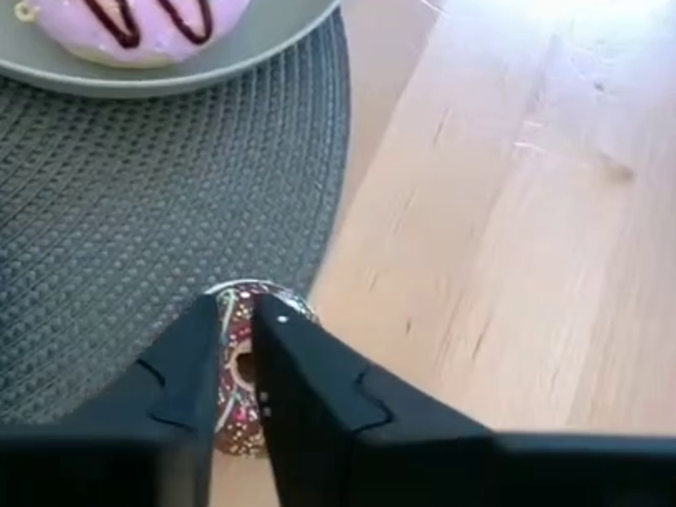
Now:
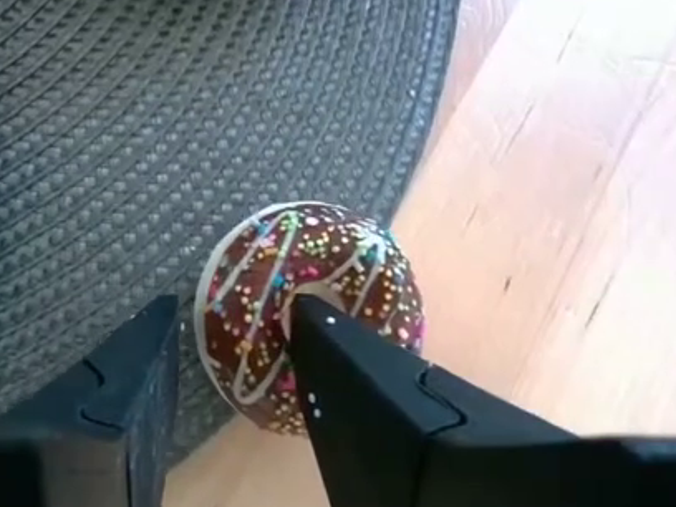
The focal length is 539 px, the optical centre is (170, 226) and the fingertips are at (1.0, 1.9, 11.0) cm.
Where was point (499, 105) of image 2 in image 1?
[390, 188]
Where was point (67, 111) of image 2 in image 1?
[57, 228]
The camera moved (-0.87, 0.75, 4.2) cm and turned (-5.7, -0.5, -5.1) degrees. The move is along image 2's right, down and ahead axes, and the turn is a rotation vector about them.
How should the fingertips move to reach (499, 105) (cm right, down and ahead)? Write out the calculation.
In image 1: (390, 188)
Lens distortion: small
Without the rotation = (390, 188) rotated by (5.7, 0.5, 5.1) degrees = (403, 154)
Shift in x = 403 - 499 = -96 px
Pixels from centre = 403 - 170 = 233 px
Depth = (focal length * move right - pixels from centre * move ahead) / shift = (539 * (-0.87) - 233 * 4.2) / (-96) = (-468.93 - 978.6) / (-96) = -1447.53 / (-96) = 15.1 cm
Right of the camera = (x - centre x) * depth / focal length = (499 - 170) * 15.1 / 539 = 9.2 cm
Down from the camera = (y - centre y) * depth / focal length = (105 - 226) * 15.1 / 539 = -3.4 cm
From the fingertips = (right, down, depth) - fingertips = (9.2, -3.4, 15.1) - (1.0, 1.9, 11.0) = (8.2, -5.3, 4.1) cm
Between the fingers? no
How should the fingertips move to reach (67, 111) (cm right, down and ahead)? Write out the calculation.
In image 1: (57, 228)
Lens distortion: small
Without the rotation = (57, 228) rotated by (5.7, 0.5, 5.1) degrees = (64, 164)
Shift in y = 164 - 111 = 53 px
Pixels from centre = 164 - 226 = -62 px
Depth = (focal length * move down - pixels from centre * move ahead) / shift = (539 * 0.75 - (-62) * 4.2) / 53 = (404.25 - (-260.4)) / 53 = 664.65 / 53 = 12.5 cm
Right of the camera = (x - centre x) * depth / focal length = (67 - 170) * 12.5 / 539 = -2.4 cm
Down from the camera = (y - centre y) * depth / focal length = (111 - 226) * 12.5 / 539 = -2.7 cm
From the fingertips = (right, down, depth) - fingertips = (-2.4, -2.7, 12.5) - (1.0, 1.9, 11.0) = (-3.4, -4.6, 1.5) cm
Between the fingers? no
